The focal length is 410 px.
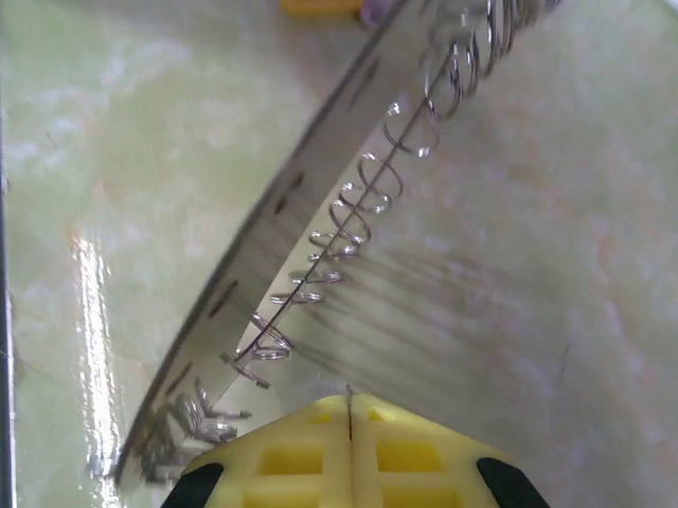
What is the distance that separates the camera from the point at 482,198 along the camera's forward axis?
0.210m

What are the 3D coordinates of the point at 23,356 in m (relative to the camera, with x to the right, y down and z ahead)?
(-0.120, 0.038, 0.154)

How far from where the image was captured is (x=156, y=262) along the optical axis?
0.173 metres

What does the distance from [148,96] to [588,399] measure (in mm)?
250

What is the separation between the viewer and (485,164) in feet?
0.712

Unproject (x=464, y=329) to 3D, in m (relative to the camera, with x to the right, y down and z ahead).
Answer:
(0.055, 0.034, 0.185)

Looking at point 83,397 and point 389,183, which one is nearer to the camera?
point 83,397

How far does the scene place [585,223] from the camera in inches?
8.44

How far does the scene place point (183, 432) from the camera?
0.494ft

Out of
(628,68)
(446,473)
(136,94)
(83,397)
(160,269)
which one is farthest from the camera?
(628,68)

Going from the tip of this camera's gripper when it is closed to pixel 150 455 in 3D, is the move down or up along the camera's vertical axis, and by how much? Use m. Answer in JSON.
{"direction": "down", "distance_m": 0.036}

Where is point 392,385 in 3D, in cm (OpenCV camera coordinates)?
(2.1, 5.5, 17.2)

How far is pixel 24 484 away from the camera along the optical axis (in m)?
0.142

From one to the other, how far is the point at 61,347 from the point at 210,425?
0.212 feet

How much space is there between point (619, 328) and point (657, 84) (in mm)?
170

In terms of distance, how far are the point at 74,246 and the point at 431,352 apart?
0.517 feet

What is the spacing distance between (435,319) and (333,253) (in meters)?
0.055

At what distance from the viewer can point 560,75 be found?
9.76 inches

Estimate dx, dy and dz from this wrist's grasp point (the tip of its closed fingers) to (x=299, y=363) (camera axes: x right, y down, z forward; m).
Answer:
(-0.019, 0.008, 0.076)

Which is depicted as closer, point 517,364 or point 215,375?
point 215,375

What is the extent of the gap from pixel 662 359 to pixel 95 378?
9.85 inches

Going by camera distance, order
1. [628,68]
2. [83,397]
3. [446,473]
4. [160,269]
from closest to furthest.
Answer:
[446,473], [83,397], [160,269], [628,68]

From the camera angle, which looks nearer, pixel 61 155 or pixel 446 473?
pixel 446 473

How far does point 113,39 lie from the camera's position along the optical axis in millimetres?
207

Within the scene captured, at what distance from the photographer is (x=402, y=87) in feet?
0.739

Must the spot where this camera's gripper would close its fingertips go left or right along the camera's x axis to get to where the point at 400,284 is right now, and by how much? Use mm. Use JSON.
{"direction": "right", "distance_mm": 25}

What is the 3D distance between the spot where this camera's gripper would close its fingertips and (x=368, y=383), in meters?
0.080
